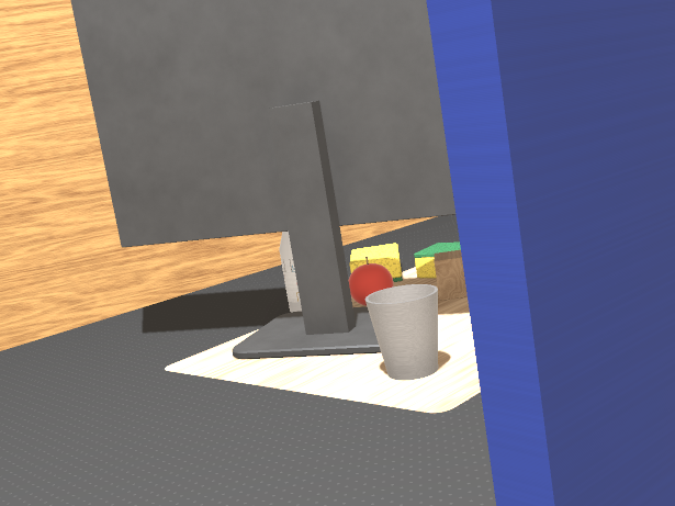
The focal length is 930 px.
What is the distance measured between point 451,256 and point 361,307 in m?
0.14

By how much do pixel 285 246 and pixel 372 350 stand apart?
0.28 meters

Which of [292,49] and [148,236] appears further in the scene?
[148,236]

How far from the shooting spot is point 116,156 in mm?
1185

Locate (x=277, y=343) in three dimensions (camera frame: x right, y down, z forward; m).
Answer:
(-0.071, 0.106, 1.101)

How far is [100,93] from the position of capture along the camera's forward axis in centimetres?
117.3

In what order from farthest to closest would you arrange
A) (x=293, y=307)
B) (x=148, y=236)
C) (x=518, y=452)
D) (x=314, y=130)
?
1. (x=293, y=307)
2. (x=148, y=236)
3. (x=314, y=130)
4. (x=518, y=452)

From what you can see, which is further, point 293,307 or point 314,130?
point 293,307

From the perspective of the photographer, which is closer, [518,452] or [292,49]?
[518,452]

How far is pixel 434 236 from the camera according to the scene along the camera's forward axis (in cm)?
168.5

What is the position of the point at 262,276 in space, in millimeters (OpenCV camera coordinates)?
(-125, 39, 1577)

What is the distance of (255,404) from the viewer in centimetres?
92.7

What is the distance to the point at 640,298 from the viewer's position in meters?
0.26

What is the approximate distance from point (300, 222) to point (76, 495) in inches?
16.73

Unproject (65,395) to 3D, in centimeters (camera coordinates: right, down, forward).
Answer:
(-30.7, 16.1, 106.7)

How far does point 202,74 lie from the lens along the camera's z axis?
1117mm

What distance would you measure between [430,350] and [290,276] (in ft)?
1.27

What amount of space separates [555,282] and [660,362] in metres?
0.06

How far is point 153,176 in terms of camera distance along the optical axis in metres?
1.17

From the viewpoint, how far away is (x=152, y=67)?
113.9 cm

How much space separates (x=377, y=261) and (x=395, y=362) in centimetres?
45.0

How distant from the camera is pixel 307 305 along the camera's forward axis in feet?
3.63

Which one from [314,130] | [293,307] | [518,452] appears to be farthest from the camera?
[293,307]
